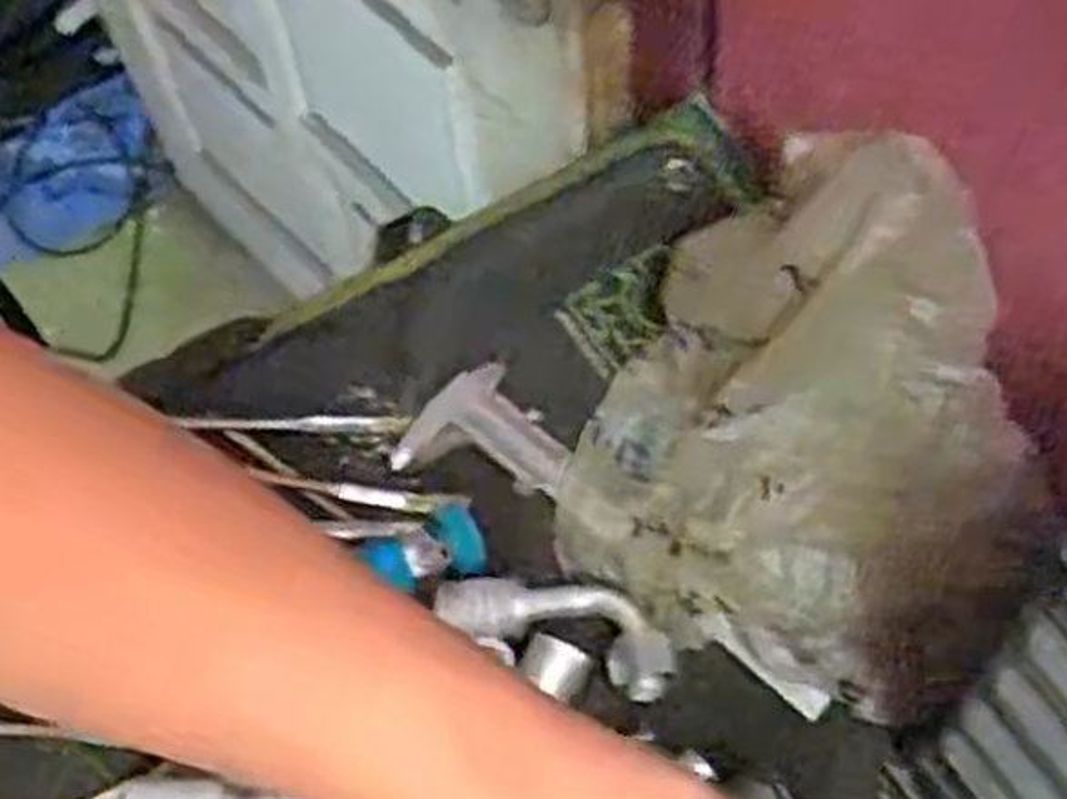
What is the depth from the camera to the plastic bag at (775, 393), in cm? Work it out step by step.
Edges: (932, 146), (685, 644)
Actual size across the line of sight ≈ 22.6 cm
Size in pixels = √((932 − 685)² + (644 − 146)²) = 556 px
Focal length ≈ 1250 px
Distance from the camera = focal length × actual size ÷ size in pixels = 1250 × 22.6 ÷ 556 = 50.8 cm
